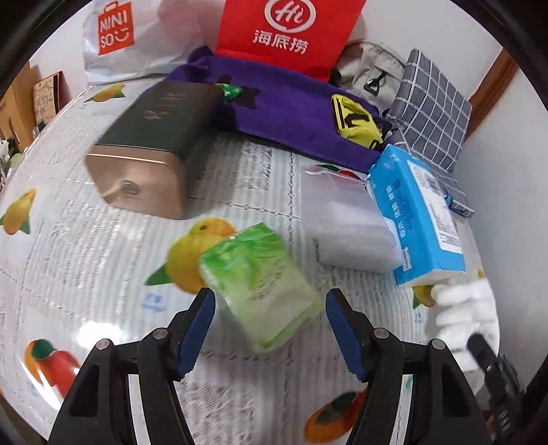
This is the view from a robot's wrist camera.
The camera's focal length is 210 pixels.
Q: Guess the length of the green tissue pack. Answer in a sentence.
A: Taking its longest dimension, the green tissue pack measures about 0.072 meters.
Q: distance camera the green tissue pack
Answer in a sentence.
A: The camera sees the green tissue pack at a depth of 0.125 meters.
Q: how far apart the green tissue pack @ (250, 269) and the blue box @ (408, 193)
Answer in a sentence.
A: Between the green tissue pack @ (250, 269) and the blue box @ (408, 193), the distance is 0.174 meters.
Q: For this image, determine the depth of the blue box. Answer in a sentence.
A: Measured from the camera, the blue box is 0.179 meters away.
